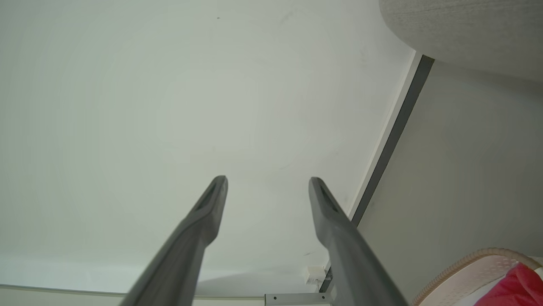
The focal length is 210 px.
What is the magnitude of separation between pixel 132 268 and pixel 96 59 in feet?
2.985

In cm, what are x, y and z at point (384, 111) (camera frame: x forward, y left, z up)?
(64.0, -35.3, 18.0)

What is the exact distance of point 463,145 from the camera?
1.581 ft

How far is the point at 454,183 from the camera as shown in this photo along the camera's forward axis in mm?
500

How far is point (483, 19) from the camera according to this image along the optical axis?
0.166m

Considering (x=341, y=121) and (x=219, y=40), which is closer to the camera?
(x=219, y=40)

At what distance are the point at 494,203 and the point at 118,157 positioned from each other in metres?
0.994

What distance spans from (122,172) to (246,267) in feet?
2.305

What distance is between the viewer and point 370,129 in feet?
2.203

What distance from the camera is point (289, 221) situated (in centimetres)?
87.1

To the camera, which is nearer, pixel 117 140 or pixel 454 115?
pixel 454 115

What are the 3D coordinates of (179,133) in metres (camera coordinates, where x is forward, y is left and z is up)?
(0.637, 0.282, 0.110)

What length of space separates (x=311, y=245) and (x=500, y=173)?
717 mm

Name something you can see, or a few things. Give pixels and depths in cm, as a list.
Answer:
- seat [466, 29]: 18.9 cm
- basket [475, 272]: 33.4 cm

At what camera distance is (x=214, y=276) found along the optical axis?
1055mm

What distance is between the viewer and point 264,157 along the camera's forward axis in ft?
2.300

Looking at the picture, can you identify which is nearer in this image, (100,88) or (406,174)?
(100,88)

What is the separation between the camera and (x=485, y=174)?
42.7cm
